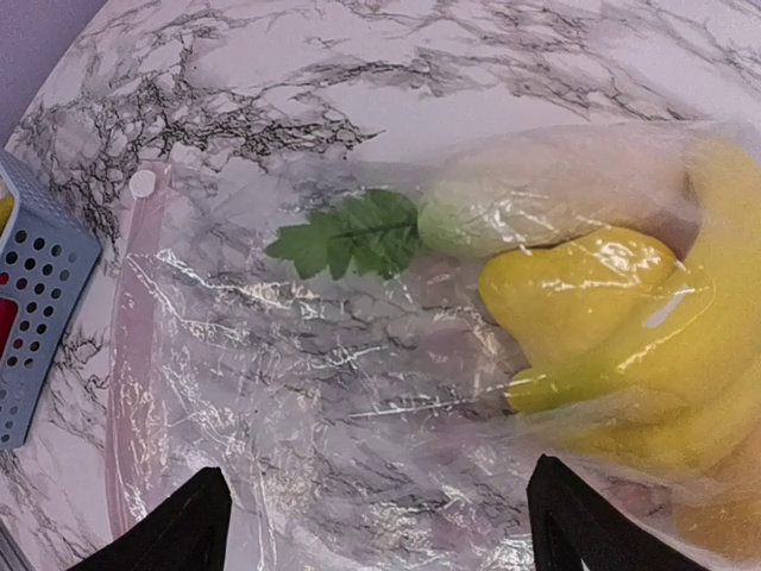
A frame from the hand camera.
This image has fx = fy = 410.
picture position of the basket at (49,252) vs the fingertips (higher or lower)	higher
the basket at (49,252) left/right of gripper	left
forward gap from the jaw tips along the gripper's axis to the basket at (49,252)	5.3 inches
